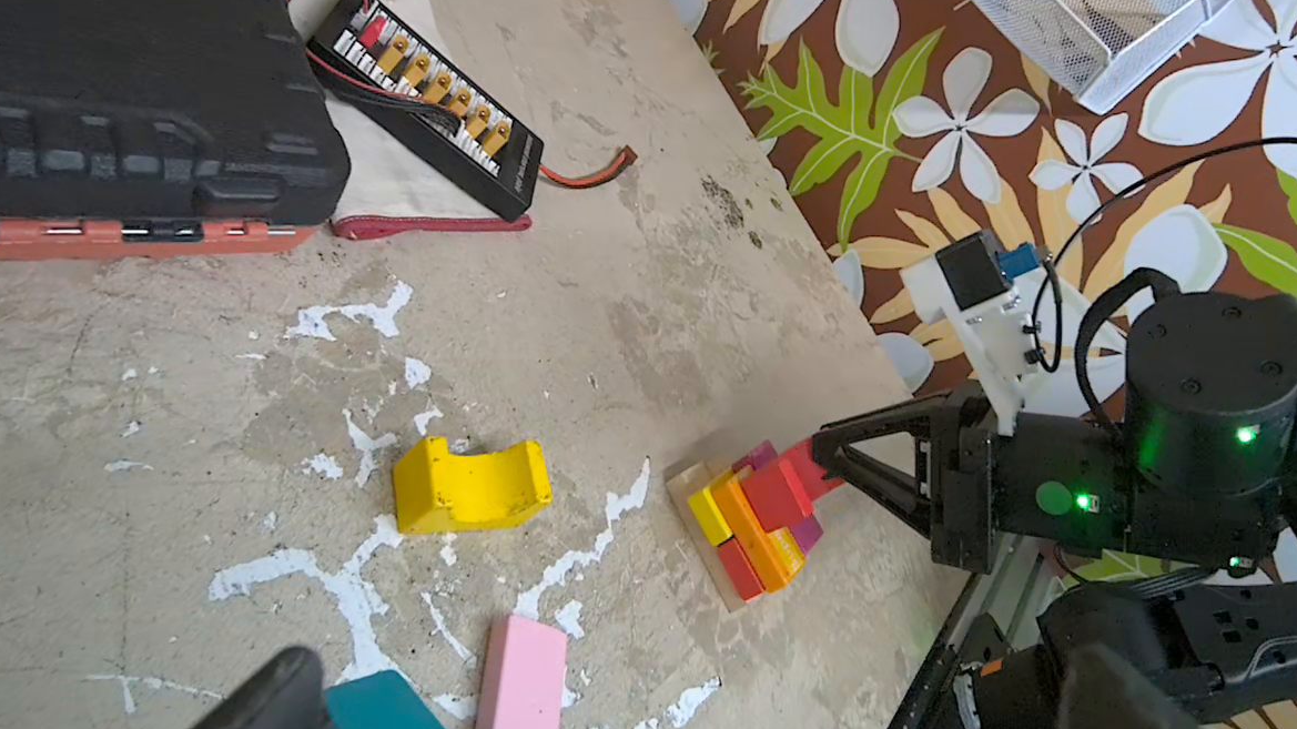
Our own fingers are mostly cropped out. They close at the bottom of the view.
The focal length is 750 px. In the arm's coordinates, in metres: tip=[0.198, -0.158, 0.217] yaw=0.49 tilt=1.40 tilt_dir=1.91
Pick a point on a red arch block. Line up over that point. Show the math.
Red arch block: at (779, 492)
Going straight down, the gripper lands: below the image
Gap right in the image ≈ 0.199 m
Gap up in the image ≈ 0.194 m
Image right, in the arm's axes = (cos(yaw), sin(yaw)) = (cos(0.49), sin(0.49)) = (0.882, 0.471)
Image up, in the arm's axes = (-sin(yaw), cos(yaw)) = (-0.471, 0.882)
Move = gap right × image right + gap up × image up = 0.199 × (0.882, 0.471) + 0.194 × (-0.471, 0.882) = (0.084, 0.265) m
Goal = tip + move = (0.198, -0.158) + (0.084, 0.265) = (0.282, 0.107) m
Distance to move = √(0.084² + 0.265²) = 0.278 m
Already lined up (within 0.02 m)? 0.278 ≥ 0.02, so no
